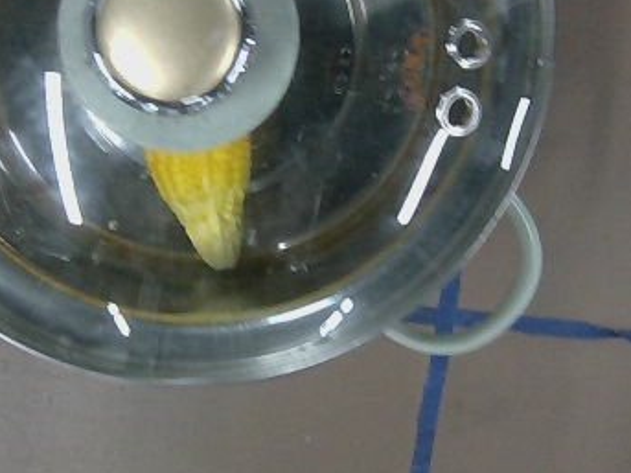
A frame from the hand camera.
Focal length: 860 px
Please report the distance between the lens and the surface at <81, 102>. In mm, please.
Answer: ~242 mm
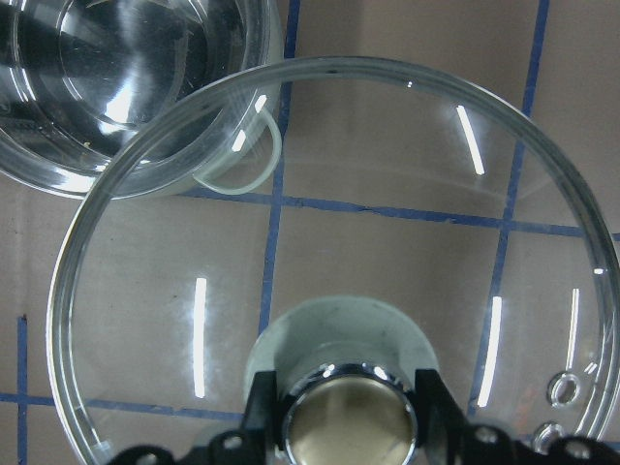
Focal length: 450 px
Please report the distance between the lens and the surface at <474, 162>. In mm, please.
Answer: ~447 mm
